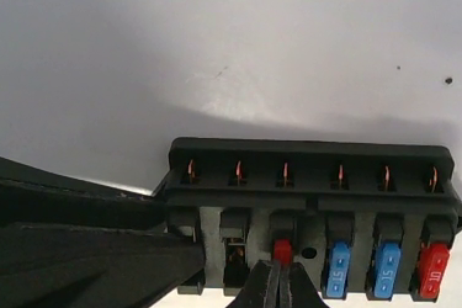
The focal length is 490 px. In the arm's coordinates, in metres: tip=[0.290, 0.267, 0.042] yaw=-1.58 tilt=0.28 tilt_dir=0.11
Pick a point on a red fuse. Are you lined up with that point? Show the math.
Red fuse: at (434, 261)
Going straight down, the gripper lands at: (272, 250)
Offset right in the image ≈ 0.051 m
Offset up in the image ≈ 0.000 m
Image right, in the arm's axes = (cos(yaw), sin(yaw)) = (cos(-1.58), sin(-1.58)) = (-0.009, -1.000)
Image up, in the arm's axes = (-sin(yaw), cos(yaw)) = (1.000, -0.009)
Move = offset right × image right + offset up × image up = 0.051 × (-0.009, -1.000) + 0.000 × (1.000, -0.009) = (0.000, -0.051) m
Target = tip + move = (0.290, 0.267) + (0.000, -0.051) = (0.290, 0.216) m
Length of the move = √(0.000² + (-0.051)²) = 0.051 m
Lined up (within 0.02 m)? 0.051 ≥ 0.02, so no
